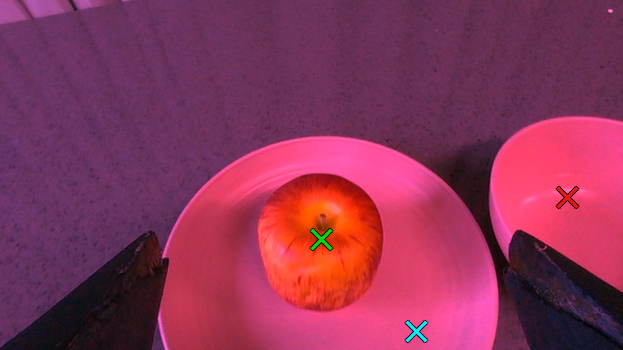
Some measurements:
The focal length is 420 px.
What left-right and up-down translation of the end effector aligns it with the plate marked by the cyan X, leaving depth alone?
right: 2.5 inches, down: 5.4 inches

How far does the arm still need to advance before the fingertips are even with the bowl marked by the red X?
approximately 5.8 inches

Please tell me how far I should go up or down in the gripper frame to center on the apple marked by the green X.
down: 2.8 inches

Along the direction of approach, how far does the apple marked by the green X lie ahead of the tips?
approximately 3.1 inches

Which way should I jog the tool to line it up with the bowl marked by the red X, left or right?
right

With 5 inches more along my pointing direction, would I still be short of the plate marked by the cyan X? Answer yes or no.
no

